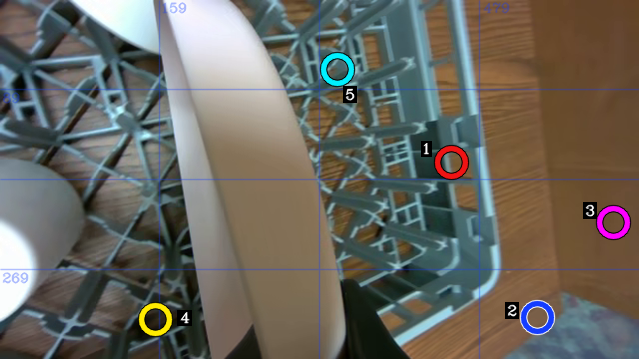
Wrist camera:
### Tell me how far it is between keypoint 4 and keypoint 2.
around 23.5 in

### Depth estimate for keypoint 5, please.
around 12.4 in

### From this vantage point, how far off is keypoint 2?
around 19.7 in

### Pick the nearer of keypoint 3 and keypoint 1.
keypoint 1

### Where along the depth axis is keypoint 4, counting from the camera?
around 3.2 in

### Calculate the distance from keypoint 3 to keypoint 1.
around 12.2 in

